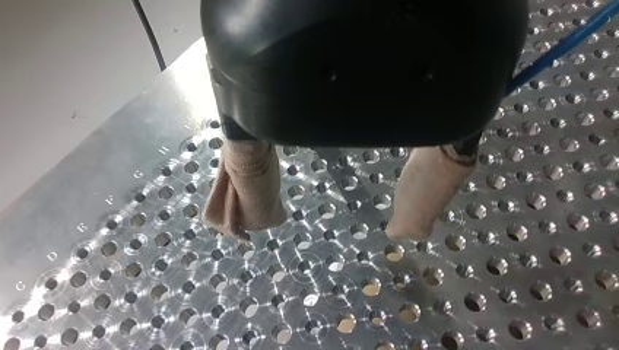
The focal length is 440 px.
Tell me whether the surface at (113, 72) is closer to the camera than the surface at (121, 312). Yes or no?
No.
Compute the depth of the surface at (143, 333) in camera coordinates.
The depth is 205 millimetres.
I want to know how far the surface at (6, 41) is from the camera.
Its depth is about 1473 millimetres.
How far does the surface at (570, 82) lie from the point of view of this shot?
Maybe 248 millimetres.
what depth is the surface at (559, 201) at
Looks like 212 millimetres.
